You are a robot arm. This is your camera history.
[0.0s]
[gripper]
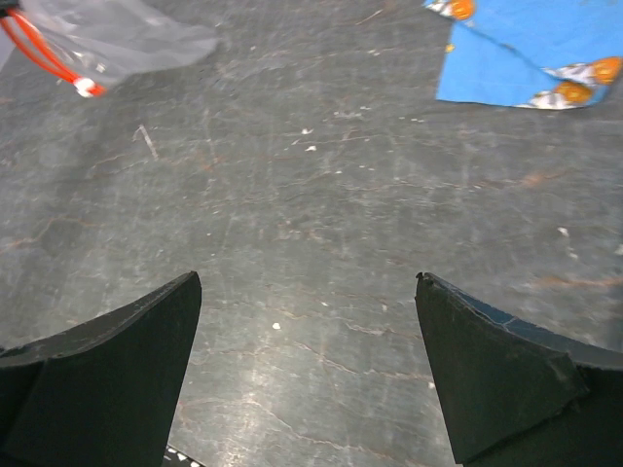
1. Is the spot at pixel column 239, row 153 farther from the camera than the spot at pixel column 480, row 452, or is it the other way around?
The spot at pixel column 239, row 153, by depth.
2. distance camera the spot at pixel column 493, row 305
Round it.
34 cm or so.
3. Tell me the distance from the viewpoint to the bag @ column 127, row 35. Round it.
I'd estimate 58 cm.
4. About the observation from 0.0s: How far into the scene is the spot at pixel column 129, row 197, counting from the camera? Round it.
I'd say 49 cm.
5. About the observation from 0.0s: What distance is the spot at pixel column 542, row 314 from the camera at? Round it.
That's 33 cm.
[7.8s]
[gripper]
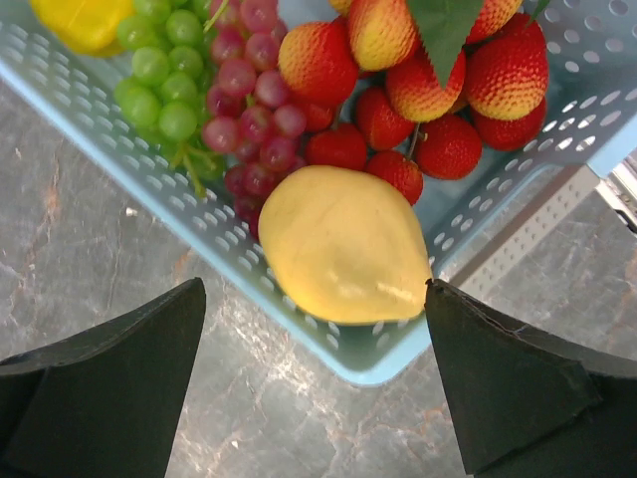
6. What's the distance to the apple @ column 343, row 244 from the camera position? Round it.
Its depth is about 16 cm.
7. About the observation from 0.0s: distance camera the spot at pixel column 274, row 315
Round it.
About 39 cm from the camera.
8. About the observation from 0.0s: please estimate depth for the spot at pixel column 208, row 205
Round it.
Somewhere near 45 cm.
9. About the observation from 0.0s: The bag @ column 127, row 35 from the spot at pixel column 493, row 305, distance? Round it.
Straight line: 63 cm.
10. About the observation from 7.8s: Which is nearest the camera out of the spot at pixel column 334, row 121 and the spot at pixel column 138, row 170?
The closer one is the spot at pixel column 138, row 170.
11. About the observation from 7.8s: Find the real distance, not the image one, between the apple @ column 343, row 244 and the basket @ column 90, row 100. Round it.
approx 16 cm
